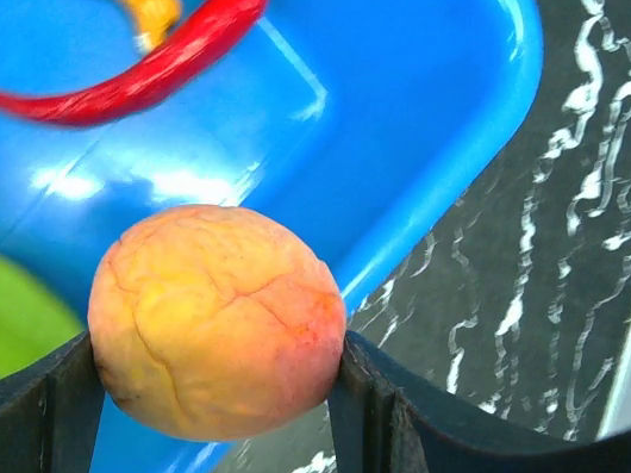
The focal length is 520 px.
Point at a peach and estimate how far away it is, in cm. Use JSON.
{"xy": [218, 316], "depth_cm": 11.3}
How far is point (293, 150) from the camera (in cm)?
30.4
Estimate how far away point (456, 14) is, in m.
0.208
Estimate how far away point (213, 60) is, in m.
0.275
